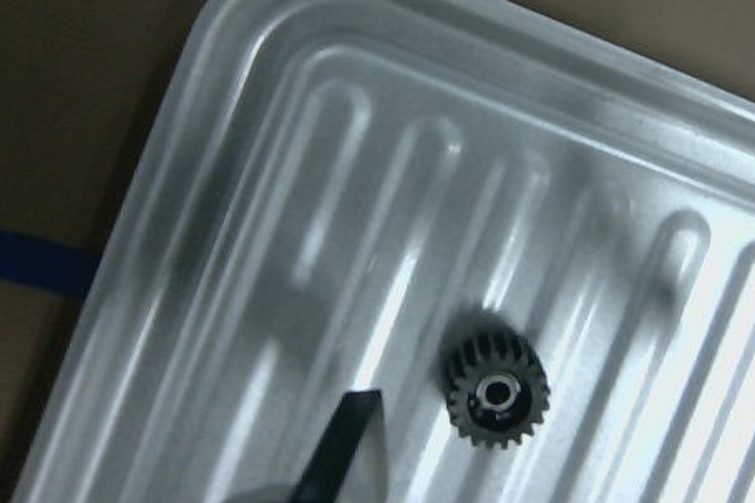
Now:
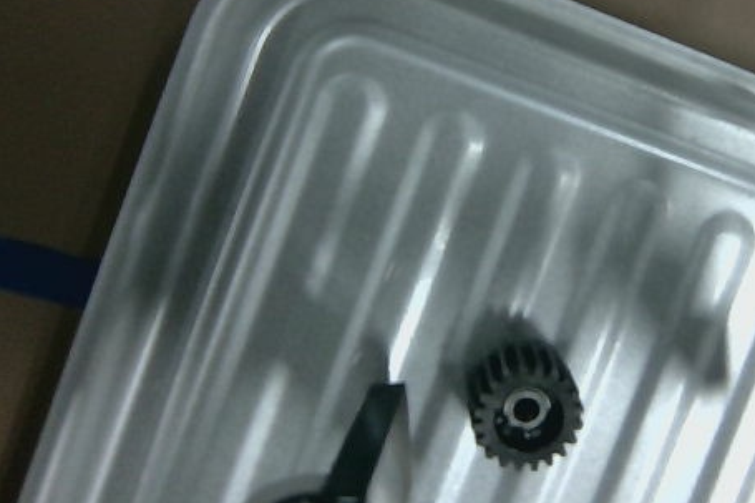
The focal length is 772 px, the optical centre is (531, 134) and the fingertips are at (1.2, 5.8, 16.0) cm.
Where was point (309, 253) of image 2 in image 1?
[297, 246]
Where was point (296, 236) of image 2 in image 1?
[285, 230]
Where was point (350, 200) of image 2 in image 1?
[336, 197]
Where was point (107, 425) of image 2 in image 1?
[104, 408]
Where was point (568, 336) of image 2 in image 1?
[537, 325]
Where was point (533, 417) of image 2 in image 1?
[504, 400]
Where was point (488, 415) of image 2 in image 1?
[462, 398]
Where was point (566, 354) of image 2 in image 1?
[535, 342]
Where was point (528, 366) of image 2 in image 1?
[499, 352]
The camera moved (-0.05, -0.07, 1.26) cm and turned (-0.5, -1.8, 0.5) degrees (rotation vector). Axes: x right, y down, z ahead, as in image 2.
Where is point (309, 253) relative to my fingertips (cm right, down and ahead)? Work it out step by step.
In image 1: (297, 246)
Lens distortion: small
Corrected for the turn = (297, 246) rotated by (0.5, 1.8, -0.5) degrees = (324, 240)
Disparity in x = 324 - 309 = 15 px
Pixels from centre = 324 - 531 = -207 px
Depth = (focal length · move right - pixels from centre · move ahead) / disparity = (772 · (-0.05) - (-207) · 1.26) / 15 = (-38.6 - (-260.82)) / 15 = 222.22 / 15 = 14.8 cm
Right of the camera = (x - centre x) · depth / focal length = (309 - 531) · 14.8 / 772 = -4.3 cm
Down from the camera = (y - centre y) · depth / focal length = (253 - 134) · 14.8 / 772 = 2.3 cm
Offset = (right, down, depth) - fingertips = (-4.3, 2.3, 14.8) - (1.2, 5.8, 16.0) = (-5.5, -3.5, -1.2) cm
Between the fingers? no
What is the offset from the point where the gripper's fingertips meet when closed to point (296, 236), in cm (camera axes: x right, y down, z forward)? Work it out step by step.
In image 1: (285, 230)
Lens distortion: small
Corrected for the turn = (285, 230) rotated by (0.5, 1.8, -0.5) degrees = (313, 224)
Disparity in x = 313 - 296 = 17 px
Pixels from centre = 313 - 531 = -218 px
Depth = (focal length · move right - pixels from centre · move ahead) / disparity = (772 · (-0.05) - (-218) · 1.26) / 17 = (-38.6 - (-274.68)) / 17 = 236.08 / 17 = 13.9 cm
Right of the camera = (x - centre x) · depth / focal length = (296 - 531) · 13.9 / 772 = -4.2 cm
Down from the camera = (y - centre y) · depth / focal length = (236 - 134) · 13.9 / 772 = 1.8 cm
Offset = (right, down, depth) - fingertips = (-4.2, 1.8, 13.9) - (1.2, 5.8, 16.0) = (-5.4, -4.0, -2.1) cm
Between the fingers? no
